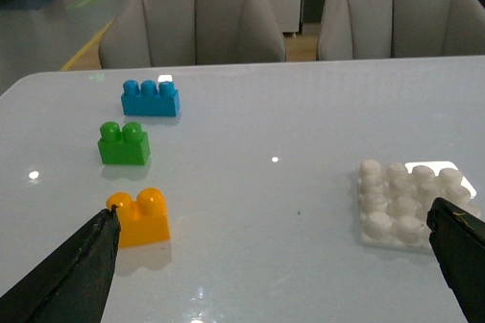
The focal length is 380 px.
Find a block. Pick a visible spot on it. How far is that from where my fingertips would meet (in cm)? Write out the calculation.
Where the fingertips would meet: pixel (261, 202), depth ≈ 10.2 cm
Block: pixel (146, 101), depth ≈ 66.4 cm
Forward = object depth - fingertip depth = 66.4 - 10.2 = 56.2 cm
Right of the fingertips ≈ -15.0 cm
Down from the fingertips ≈ -5.7 cm
Distance = sqrt(forward^2 + right^2 + down^2) = sqrt(56.2^2 + (-15.0)^2 + (-5.7)^2) = 58.4 cm
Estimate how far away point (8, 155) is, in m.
0.596
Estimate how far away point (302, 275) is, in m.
0.383
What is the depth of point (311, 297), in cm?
36.0
